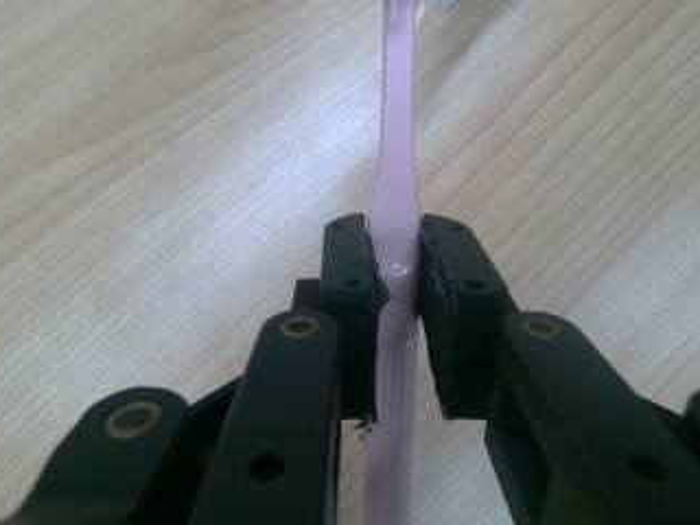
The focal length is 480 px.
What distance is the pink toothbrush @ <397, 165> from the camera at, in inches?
About 3.8 in.

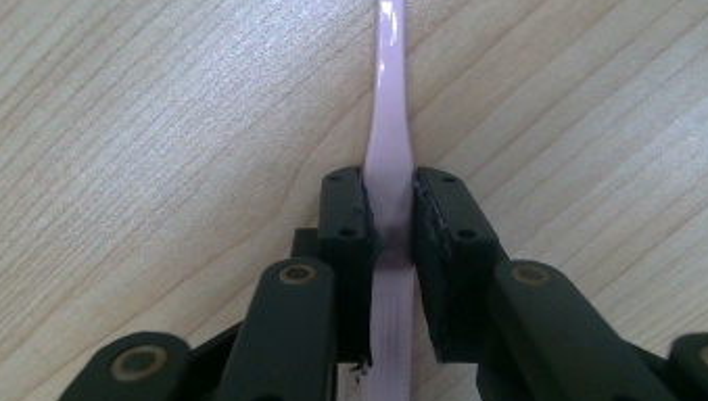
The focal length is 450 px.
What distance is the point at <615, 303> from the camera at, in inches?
About 4.6 in.

